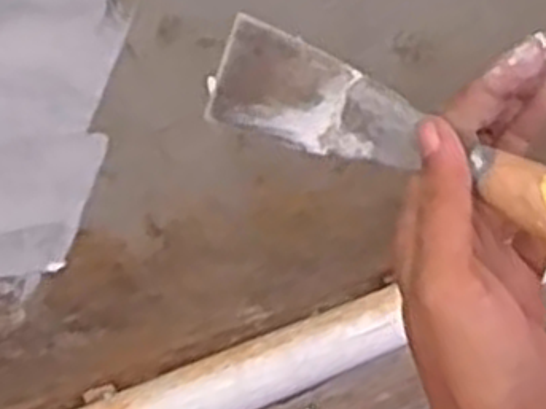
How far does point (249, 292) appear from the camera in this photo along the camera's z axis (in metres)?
0.787

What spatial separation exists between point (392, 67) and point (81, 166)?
17.5cm

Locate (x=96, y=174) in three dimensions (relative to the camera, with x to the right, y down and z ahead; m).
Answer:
(-0.092, -0.016, 0.631)

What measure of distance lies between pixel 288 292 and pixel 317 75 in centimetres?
42.3

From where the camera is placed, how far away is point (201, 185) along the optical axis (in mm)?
676

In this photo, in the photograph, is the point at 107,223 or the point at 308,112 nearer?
the point at 308,112

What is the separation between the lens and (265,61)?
1.319ft

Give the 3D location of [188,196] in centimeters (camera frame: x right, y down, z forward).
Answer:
(-4.8, -0.4, 67.9)

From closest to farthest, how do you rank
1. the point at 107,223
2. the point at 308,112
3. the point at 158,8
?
the point at 308,112
the point at 158,8
the point at 107,223

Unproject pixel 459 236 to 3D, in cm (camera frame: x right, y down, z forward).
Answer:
(5.9, 1.0, 36.7)

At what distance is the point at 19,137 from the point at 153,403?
26.7 cm

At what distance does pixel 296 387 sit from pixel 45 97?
315mm

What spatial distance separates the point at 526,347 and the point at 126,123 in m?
0.301

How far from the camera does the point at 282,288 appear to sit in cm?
80.3

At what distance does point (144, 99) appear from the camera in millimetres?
598

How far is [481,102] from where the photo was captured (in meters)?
0.387

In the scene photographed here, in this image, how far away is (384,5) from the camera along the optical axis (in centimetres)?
61.1

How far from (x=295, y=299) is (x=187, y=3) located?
31.2 cm

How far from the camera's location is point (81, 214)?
2.136ft

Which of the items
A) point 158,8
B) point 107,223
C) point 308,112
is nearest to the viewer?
point 308,112

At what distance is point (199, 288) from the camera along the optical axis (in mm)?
757
